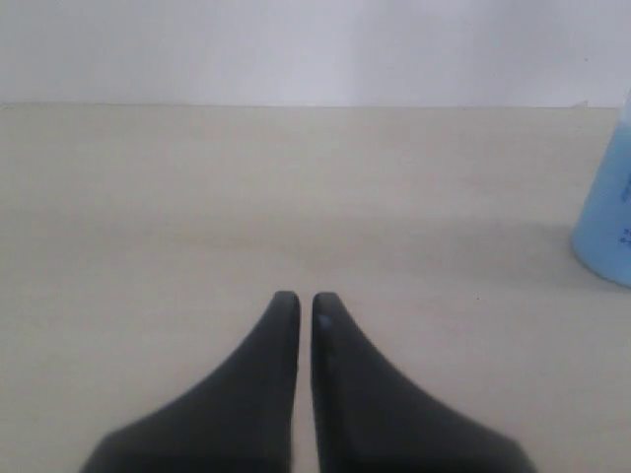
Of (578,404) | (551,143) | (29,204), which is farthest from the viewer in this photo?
(551,143)

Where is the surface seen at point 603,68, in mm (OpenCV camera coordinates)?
(359, -181, 607)

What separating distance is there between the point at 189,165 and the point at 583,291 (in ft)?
1.254

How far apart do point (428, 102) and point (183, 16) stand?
12.83 inches

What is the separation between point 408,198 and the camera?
467 mm

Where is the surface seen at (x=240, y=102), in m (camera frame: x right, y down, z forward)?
(-0.099, -0.150, 0.654)

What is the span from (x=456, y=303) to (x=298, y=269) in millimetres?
121

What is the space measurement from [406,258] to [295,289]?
0.096m

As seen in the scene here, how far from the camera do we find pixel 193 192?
0.473 metres

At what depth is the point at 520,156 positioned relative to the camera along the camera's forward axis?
534 mm

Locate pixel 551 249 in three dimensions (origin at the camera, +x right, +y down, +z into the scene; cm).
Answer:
(19.4, 2.9, 39.8)

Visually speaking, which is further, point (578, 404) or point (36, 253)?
point (36, 253)

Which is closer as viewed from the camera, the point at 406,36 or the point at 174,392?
the point at 174,392

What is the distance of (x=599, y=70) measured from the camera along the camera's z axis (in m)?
0.610

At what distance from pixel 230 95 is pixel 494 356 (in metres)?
0.476

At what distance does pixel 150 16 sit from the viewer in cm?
58.6

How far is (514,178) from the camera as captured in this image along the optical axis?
49.4cm

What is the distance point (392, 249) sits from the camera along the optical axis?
402mm

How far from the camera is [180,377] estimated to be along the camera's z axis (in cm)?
29.6

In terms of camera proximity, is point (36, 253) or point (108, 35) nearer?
point (36, 253)

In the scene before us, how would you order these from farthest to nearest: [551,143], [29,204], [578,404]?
[551,143] → [29,204] → [578,404]

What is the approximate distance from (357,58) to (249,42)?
135 millimetres

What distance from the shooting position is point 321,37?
598mm
